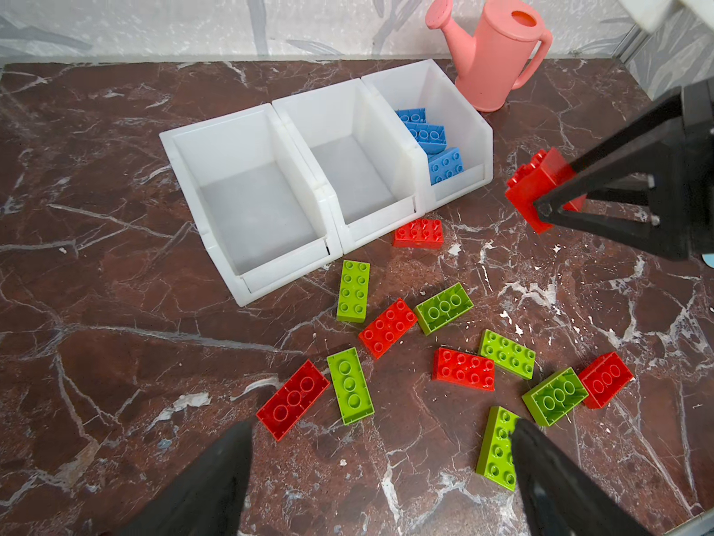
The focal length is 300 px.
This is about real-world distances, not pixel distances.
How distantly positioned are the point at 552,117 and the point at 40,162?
30.11 inches

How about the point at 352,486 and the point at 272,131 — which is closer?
the point at 352,486

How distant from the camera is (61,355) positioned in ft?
1.03

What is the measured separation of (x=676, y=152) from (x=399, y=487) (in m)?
0.31

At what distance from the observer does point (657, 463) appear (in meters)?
0.31

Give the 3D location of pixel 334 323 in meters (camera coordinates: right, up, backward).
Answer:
(-0.024, -0.059, -0.345)

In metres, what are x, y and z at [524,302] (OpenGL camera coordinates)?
(0.219, -0.042, -0.374)

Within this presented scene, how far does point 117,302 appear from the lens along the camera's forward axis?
336 millimetres

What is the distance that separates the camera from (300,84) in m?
0.49

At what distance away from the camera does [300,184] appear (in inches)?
13.76

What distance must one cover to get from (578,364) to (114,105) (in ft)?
2.26

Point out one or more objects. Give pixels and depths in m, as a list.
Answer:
- pink watering can [497, 60]: 0.438 m

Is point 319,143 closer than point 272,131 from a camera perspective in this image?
No

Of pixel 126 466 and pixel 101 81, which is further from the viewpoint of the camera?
pixel 101 81

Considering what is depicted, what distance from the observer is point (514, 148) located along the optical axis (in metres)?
0.48

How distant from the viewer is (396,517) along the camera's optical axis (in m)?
0.28

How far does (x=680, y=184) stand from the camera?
12.9 cm

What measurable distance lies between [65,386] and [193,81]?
40.2 centimetres
